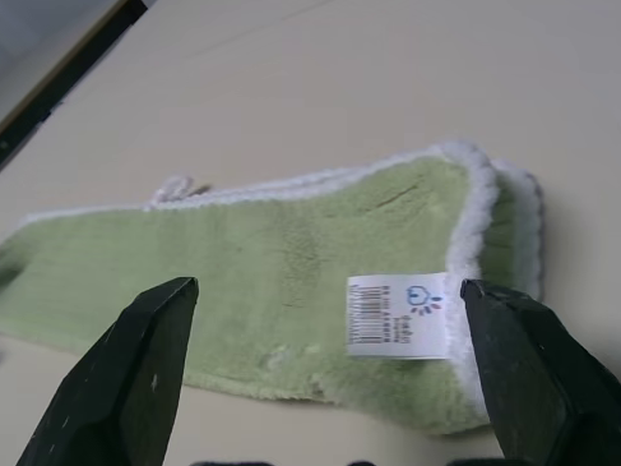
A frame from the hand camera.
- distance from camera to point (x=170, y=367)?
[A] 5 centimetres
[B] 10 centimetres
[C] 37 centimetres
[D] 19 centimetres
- [B]
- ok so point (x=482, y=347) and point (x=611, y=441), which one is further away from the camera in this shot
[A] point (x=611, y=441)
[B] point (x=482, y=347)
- [B]
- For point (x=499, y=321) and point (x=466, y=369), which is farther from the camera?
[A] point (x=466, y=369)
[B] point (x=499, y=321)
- [A]
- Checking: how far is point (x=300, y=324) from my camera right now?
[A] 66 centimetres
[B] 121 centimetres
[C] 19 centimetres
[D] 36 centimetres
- [C]
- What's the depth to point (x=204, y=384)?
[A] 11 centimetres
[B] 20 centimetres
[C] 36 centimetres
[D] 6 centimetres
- [B]
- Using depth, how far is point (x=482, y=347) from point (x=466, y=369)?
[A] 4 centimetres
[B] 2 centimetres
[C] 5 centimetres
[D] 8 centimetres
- [A]
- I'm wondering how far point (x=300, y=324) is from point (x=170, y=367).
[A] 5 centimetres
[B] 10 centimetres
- [B]
